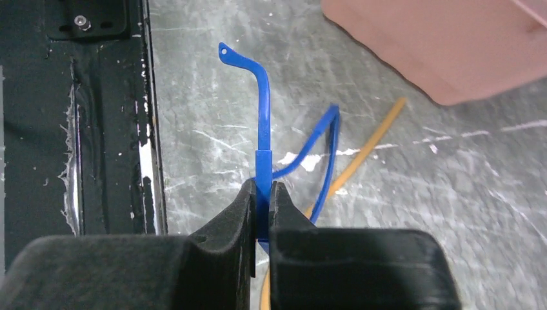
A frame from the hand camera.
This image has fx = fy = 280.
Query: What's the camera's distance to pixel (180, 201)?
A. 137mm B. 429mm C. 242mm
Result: C
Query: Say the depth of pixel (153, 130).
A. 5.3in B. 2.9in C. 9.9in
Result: C
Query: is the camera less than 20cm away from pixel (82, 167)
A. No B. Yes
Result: A
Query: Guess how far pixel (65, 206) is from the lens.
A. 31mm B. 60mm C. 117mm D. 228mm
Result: D
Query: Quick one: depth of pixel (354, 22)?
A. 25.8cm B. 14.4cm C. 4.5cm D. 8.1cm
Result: A
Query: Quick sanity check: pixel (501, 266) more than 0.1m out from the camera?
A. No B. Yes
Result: B
